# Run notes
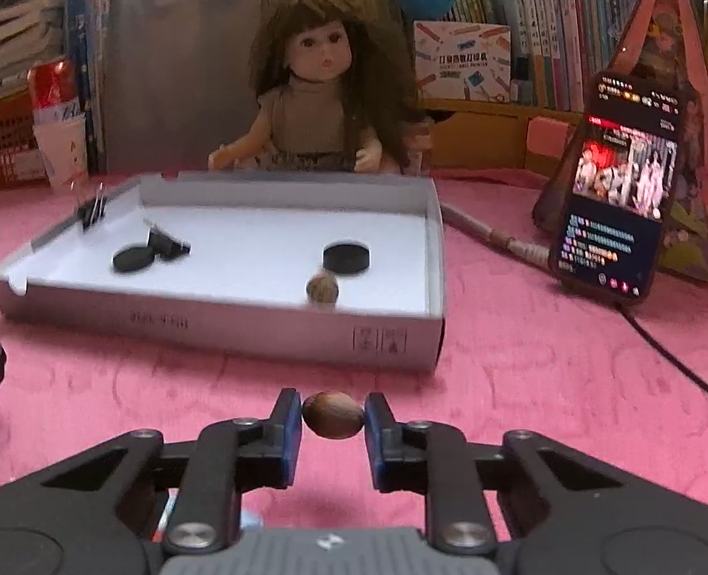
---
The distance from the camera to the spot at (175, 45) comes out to 52.4 cm.
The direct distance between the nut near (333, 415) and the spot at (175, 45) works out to 57.3 cm.
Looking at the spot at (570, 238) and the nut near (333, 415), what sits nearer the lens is the nut near (333, 415).
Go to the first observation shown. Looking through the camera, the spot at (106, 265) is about 33.7 cm away.
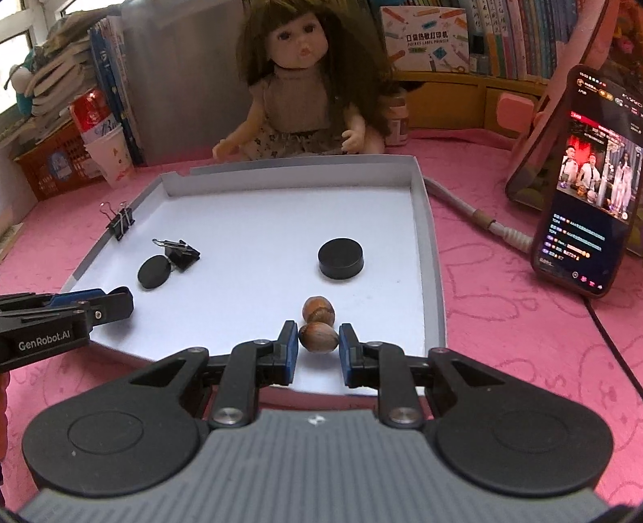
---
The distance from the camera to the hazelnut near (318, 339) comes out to 14.2 cm.
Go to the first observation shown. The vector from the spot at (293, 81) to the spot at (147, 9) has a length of 26.3 cm.
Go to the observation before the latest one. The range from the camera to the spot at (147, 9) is 50.2 cm.
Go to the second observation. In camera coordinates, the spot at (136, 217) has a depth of 29.6 cm.
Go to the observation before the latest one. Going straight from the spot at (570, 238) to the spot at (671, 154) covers 10.6 cm.
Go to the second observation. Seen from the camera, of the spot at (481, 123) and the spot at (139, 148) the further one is the spot at (139, 148).
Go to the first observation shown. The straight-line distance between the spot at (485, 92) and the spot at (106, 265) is 45.6 cm.
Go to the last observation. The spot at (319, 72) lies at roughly 29.2 cm from the camera.
